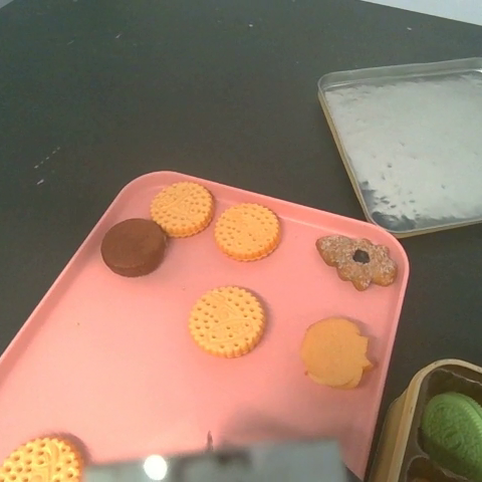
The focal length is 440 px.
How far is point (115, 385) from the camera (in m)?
0.260
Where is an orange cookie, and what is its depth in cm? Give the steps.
Position in the image: (225, 316)
Edges: (192, 311), (262, 332)
Apparent size = sqrt((262 - 192)^2 + (332 - 311)^2) = 73 px
Physical size: about 4.6 cm
Distance = focal length * physical size / apparent size = 440 * 4.6 / 73 = 27.7 cm
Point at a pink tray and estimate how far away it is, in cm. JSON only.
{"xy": [104, 377], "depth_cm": 26.3}
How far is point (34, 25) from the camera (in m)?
0.523
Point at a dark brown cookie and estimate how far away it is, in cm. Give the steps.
Position in the image: (134, 240)
Edges: (101, 247), (165, 247)
Apparent size = 165 - 101 = 64 px
Physical size: about 4.4 cm
Distance = focal length * physical size / apparent size = 440 * 4.4 / 64 = 30.3 cm
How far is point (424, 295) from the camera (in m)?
0.286
